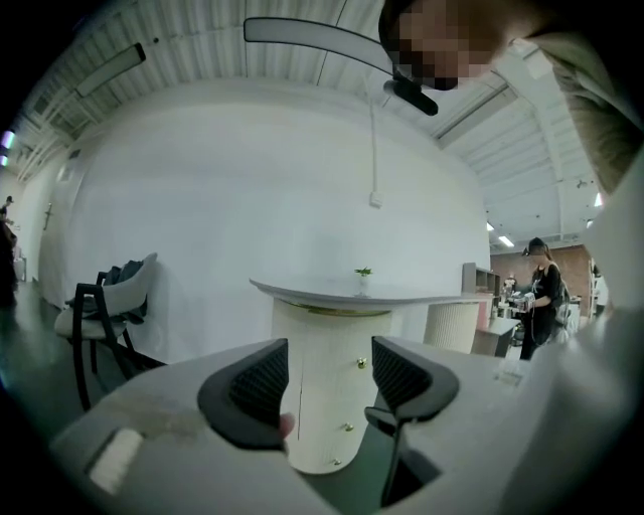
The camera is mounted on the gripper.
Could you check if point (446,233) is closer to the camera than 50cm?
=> no
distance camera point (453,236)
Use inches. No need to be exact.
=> 47in
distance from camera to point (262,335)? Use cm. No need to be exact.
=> 74cm
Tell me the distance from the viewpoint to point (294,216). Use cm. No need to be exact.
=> 82cm
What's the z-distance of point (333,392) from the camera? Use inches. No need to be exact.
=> 12in
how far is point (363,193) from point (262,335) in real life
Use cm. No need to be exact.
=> 106cm
